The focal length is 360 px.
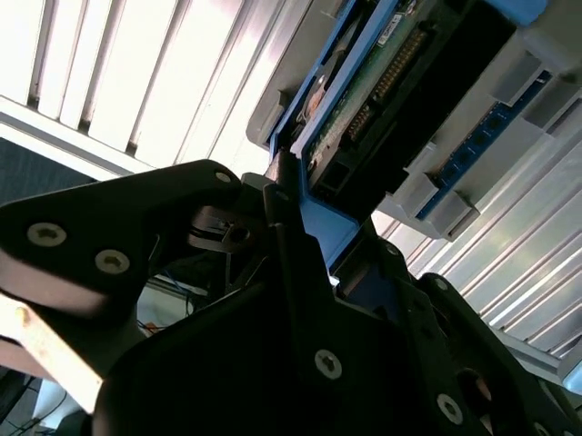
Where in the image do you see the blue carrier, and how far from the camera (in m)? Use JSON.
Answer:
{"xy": [329, 230], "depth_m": 0.125}

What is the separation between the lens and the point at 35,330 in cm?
6.4

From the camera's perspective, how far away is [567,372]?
40.0 centimetres

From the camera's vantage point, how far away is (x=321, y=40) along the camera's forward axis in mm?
252

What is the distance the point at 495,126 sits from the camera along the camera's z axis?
263 millimetres

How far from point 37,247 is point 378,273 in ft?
0.284

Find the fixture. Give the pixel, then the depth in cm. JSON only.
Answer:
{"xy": [427, 196], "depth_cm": 28.9}

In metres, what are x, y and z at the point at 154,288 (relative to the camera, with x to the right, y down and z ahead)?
(-0.481, 0.257, 1.270)

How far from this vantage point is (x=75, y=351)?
61 mm

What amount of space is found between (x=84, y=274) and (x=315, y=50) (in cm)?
23.7

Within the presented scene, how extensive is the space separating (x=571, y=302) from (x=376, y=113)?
0.416 m

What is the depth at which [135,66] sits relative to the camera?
10.50 inches

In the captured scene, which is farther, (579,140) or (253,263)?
(579,140)

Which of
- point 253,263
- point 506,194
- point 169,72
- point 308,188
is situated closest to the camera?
point 253,263

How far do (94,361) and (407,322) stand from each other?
6.6cm

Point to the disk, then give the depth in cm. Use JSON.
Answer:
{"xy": [390, 74], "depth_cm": 10.4}

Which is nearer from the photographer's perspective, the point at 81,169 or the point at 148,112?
the point at 148,112

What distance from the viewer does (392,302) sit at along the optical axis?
0.095 meters

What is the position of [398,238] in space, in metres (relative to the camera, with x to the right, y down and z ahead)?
(0.105, 0.022, 0.346)

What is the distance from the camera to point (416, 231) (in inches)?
13.41
